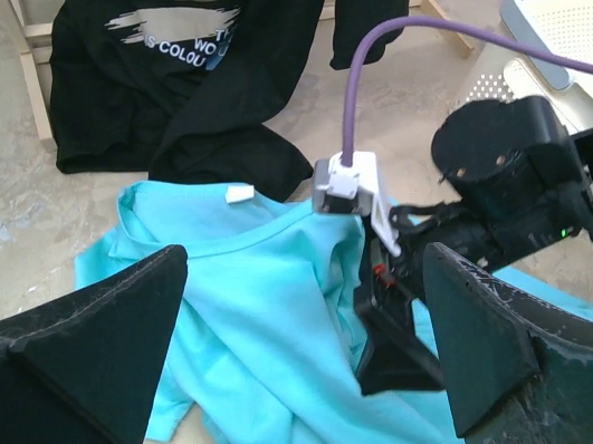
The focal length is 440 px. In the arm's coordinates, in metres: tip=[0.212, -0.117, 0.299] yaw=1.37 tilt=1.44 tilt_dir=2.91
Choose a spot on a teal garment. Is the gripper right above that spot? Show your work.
Teal garment: at (269, 337)
Going straight down, the gripper lands at: (250, 382)
Error right in the image ≈ 0.012 m
Error up in the image ≈ 0.033 m
Image right, in the arm's axes = (cos(yaw), sin(yaw)) = (cos(1.37), sin(1.37)) = (0.199, 0.980)
Image up, in the arm's axes = (-sin(yaw), cos(yaw)) = (-0.980, 0.199)
Move = error right × image right + error up × image up = 0.012 × (0.199, 0.980) + 0.033 × (-0.980, 0.199) = (-0.030, 0.018) m
Goal = tip + move = (0.212, -0.117) + (-0.030, 0.018) = (0.182, -0.099) m
Length of the move = √((-0.030)² + 0.018²) = 0.035 m
Lined up (within 0.02 m)? 0.035 ≥ 0.02, so no
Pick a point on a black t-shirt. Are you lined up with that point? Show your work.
Black t-shirt: at (187, 19)
Going straight down, the gripper lands at: (250, 382)
Error right in the image ≈ -0.104 m
Error up in the image ≈ 0.333 m
Image right, in the arm's axes = (cos(yaw), sin(yaw)) = (cos(1.37), sin(1.37)) = (0.199, 0.980)
Image up, in the arm's axes = (-sin(yaw), cos(yaw)) = (-0.980, 0.199)
Move = error right × image right + error up × image up = -0.104 × (0.199, 0.980) + 0.333 × (-0.980, 0.199) = (-0.347, -0.036) m
Goal = tip + move = (0.212, -0.117) + (-0.347, -0.036) = (-0.135, -0.153) m
Length of the move = √((-0.347)² + (-0.036)²) = 0.349 m
Lined up (within 0.02 m)? 0.349 ≥ 0.02, so no
